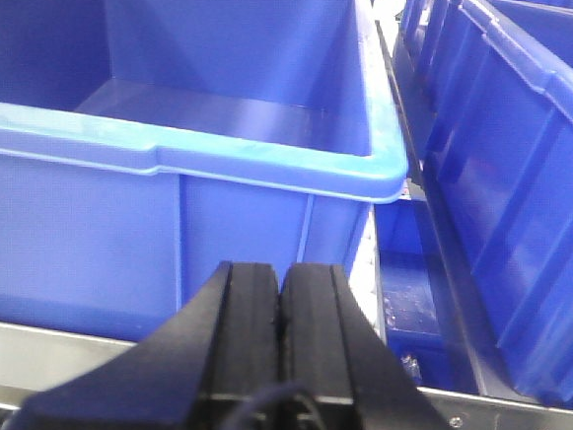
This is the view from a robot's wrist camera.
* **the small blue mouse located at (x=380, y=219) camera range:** small blue mouse not found
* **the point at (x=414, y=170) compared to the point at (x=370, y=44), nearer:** the point at (x=370, y=44)
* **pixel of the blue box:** (x=172, y=165)
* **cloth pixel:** not in frame
